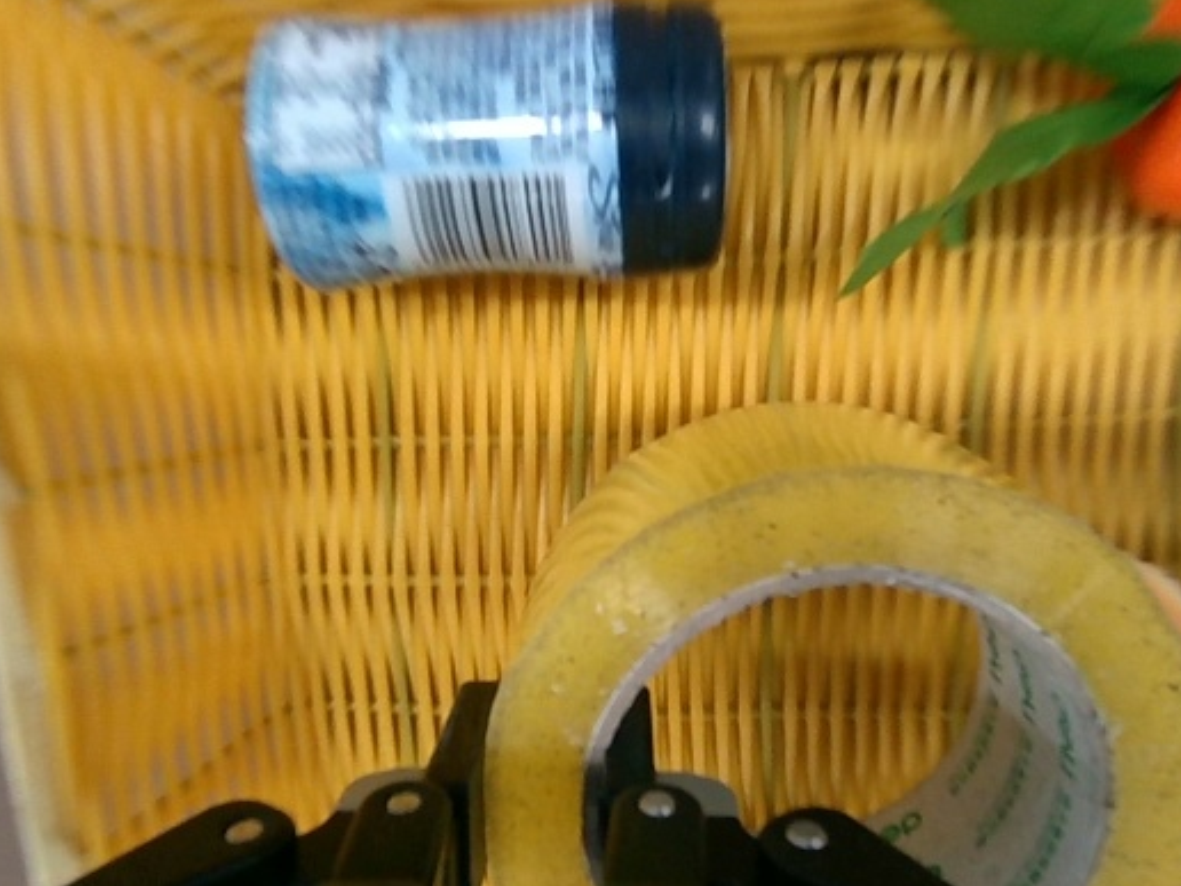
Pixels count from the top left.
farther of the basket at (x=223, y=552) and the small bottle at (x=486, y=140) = The basket
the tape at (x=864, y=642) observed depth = 20.7 cm
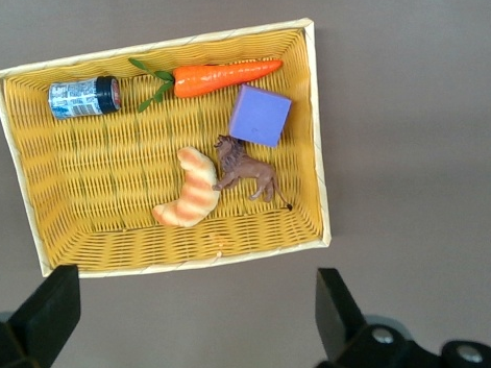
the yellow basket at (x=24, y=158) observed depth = 51.2 cm
